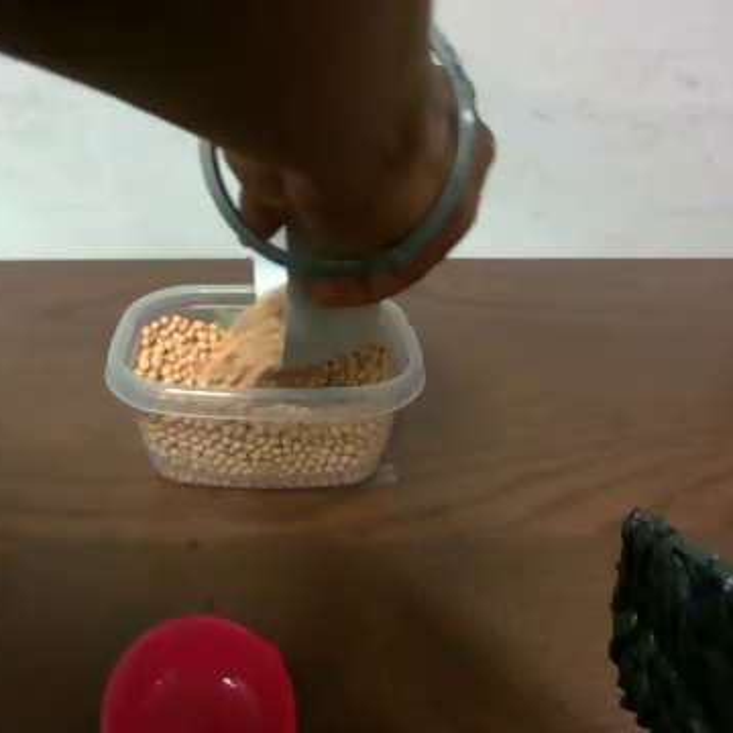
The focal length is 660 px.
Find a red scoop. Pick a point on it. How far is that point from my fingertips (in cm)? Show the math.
Where the fingertips would meet: at (271, 606), depth ≈ 9.5 cm
Red scoop: at (200, 681), depth ≈ 23.9 cm
Ahead = object depth - fingertip depth = 23.9 - 9.5 = 14.4 cm
Right of the fingertips ≈ -2.6 cm
Down from the fingertips ≈ 8.0 cm
Straight-line distance = sqrt(ahead^2 + right^2 + down^2) = sqrt(14.4^2 + (-2.6)^2 + 8.0^2) = 16.7 cm
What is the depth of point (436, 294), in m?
0.556
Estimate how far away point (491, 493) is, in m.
0.351
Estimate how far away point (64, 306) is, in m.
0.520
